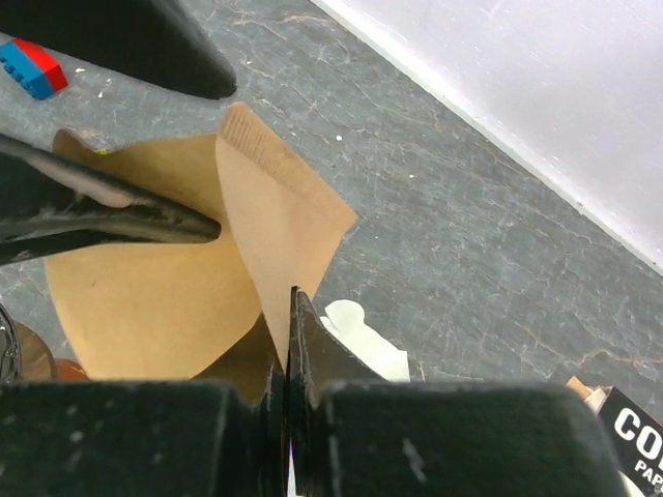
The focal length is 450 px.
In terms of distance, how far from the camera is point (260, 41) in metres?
0.59

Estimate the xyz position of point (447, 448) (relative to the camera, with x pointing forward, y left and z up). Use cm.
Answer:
(3.1, -0.8, -1.4)

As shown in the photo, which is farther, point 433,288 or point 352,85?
point 352,85

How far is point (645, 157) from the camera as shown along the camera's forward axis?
51.0 cm

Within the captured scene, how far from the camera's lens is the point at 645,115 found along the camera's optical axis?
48.4cm

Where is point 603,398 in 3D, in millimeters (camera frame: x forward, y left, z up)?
(421, -244, -135)

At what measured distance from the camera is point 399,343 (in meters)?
0.46

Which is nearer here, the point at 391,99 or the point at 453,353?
the point at 453,353

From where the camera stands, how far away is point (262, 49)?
1.915 ft

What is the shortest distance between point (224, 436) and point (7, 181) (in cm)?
5.5

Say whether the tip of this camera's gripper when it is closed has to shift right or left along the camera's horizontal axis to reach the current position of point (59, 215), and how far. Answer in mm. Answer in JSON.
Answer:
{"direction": "left", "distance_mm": 32}

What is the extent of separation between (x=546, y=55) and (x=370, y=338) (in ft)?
1.46

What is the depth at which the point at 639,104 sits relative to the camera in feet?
1.58

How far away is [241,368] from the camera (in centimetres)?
8.2

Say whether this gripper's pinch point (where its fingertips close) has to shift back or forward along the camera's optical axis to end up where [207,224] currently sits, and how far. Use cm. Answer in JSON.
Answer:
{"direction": "back", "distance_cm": 3.4}

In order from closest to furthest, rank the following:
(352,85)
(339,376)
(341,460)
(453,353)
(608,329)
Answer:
(341,460) < (339,376) < (453,353) < (608,329) < (352,85)

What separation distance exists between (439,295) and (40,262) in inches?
16.06

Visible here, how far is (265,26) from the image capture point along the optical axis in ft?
1.97

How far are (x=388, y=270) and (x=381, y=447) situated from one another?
45.9 cm

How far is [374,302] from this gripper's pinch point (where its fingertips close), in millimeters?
327

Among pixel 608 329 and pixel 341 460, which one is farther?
pixel 608 329

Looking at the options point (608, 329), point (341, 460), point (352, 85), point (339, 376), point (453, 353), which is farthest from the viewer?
point (352, 85)

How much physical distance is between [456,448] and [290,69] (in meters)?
0.60

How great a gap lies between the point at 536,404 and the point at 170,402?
1.06 inches

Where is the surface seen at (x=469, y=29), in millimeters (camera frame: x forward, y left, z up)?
(547, -164, 261)

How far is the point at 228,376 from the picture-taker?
0.258 ft

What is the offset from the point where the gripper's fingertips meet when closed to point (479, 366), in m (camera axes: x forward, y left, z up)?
(0.315, -0.162, -0.101)
